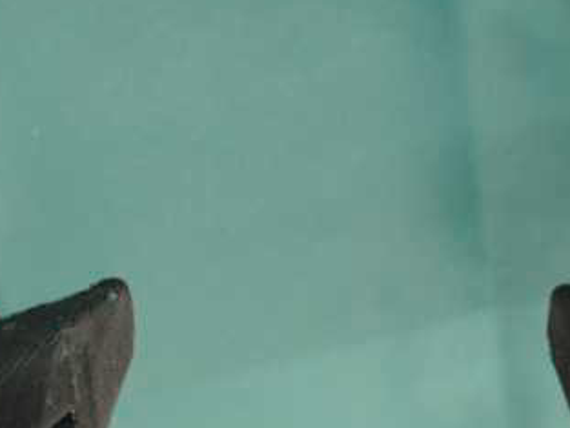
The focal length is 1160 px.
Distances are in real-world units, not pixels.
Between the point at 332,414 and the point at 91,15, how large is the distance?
0.552 ft

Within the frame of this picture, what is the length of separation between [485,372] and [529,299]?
0.107 ft

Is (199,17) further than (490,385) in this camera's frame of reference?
No

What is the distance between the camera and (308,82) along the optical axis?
384 mm

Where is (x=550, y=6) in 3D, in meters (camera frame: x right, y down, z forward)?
(0.089, -0.069, 0.388)

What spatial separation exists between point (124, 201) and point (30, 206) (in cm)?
3.1

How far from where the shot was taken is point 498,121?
1.308ft

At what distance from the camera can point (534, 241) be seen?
41.6cm

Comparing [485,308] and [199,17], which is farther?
[485,308]

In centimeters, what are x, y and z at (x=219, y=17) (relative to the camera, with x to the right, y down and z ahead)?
(-2.1, -6.3, 37.3)

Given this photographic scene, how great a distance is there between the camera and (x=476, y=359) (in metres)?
0.429

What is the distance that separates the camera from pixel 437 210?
1.334ft

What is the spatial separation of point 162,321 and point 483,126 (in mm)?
130

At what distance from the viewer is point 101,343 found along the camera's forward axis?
0.152 metres

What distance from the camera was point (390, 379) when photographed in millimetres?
427

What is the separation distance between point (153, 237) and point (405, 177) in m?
0.089

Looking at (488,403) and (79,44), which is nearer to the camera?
(79,44)

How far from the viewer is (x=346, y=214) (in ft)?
1.319

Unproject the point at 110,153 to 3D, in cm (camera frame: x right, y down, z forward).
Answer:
(-5.7, -2.0, 38.3)

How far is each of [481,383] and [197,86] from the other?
156 mm

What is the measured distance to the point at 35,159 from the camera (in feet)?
1.248
